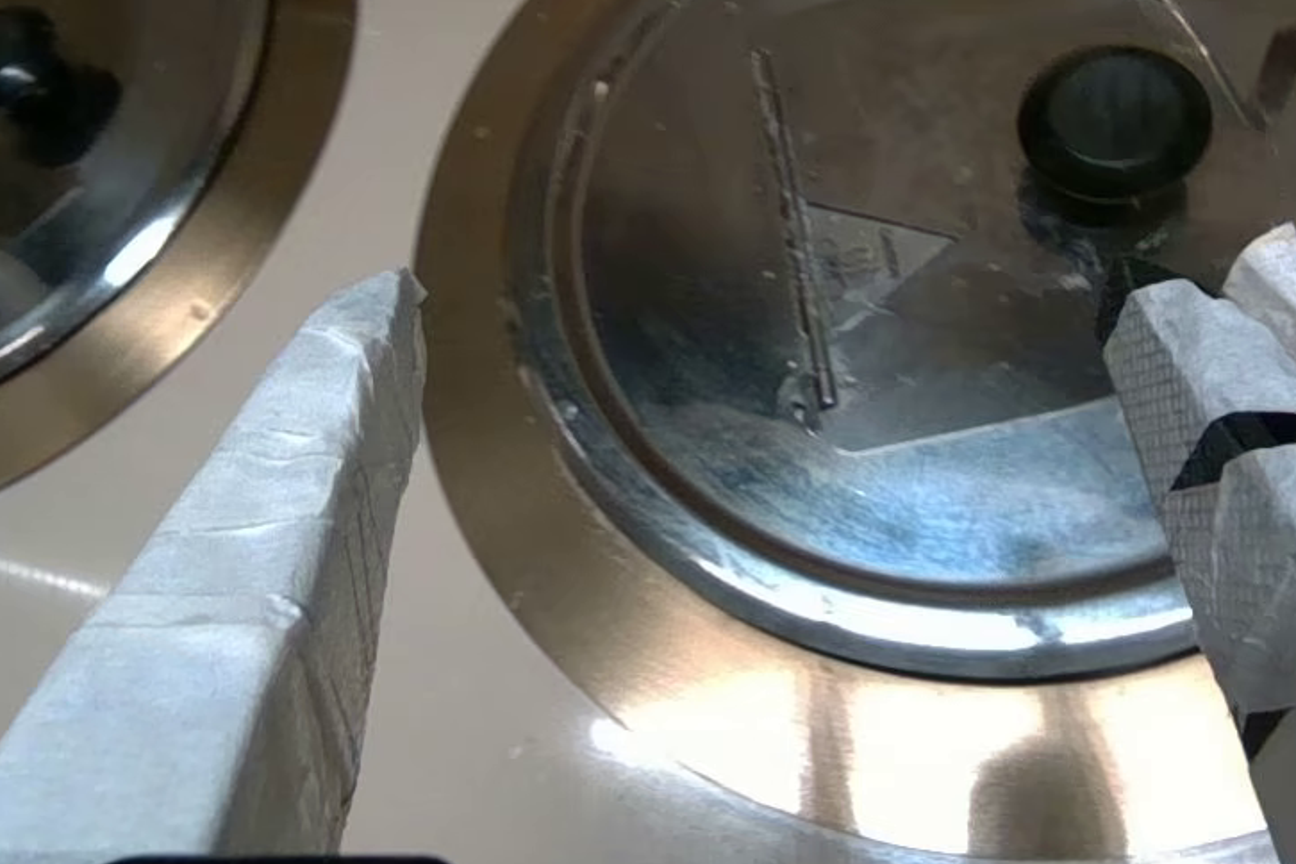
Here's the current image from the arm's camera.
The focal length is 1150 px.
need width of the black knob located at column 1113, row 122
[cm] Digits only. 4.4
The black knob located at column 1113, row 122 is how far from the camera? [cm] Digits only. 26.4
